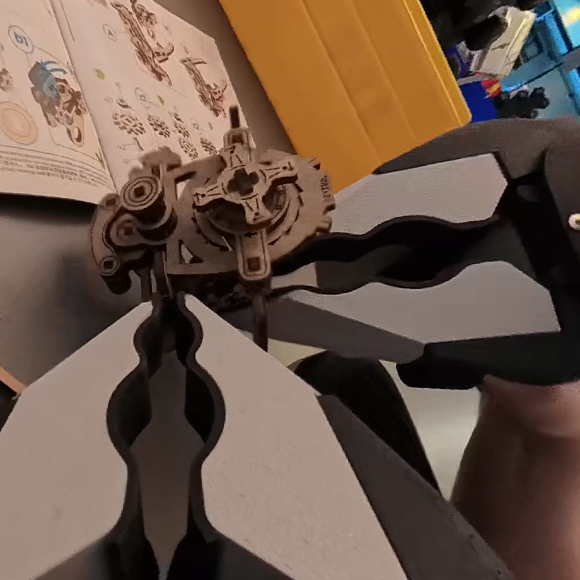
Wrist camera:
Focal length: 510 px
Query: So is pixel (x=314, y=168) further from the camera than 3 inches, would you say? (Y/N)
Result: Y
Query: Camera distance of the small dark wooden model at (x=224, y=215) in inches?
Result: 5.8 inches
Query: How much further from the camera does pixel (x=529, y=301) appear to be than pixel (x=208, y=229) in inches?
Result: 1.2 inches
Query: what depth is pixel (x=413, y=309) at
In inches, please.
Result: 6.7 inches
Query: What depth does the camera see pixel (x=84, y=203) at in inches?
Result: 7.1 inches
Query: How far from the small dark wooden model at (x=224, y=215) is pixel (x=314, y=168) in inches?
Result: 1.3 inches
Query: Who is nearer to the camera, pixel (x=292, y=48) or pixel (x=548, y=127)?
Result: Pixel (x=548, y=127)
